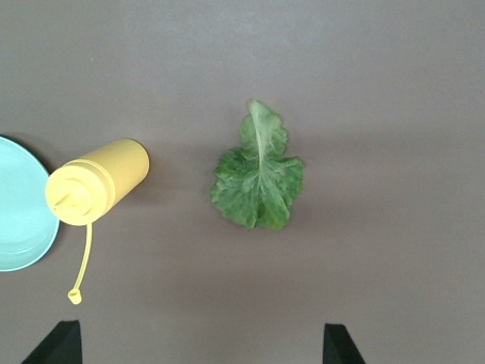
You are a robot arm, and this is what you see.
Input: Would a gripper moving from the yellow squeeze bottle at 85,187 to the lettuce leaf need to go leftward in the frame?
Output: No
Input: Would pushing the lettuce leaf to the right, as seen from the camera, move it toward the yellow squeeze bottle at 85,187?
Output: No
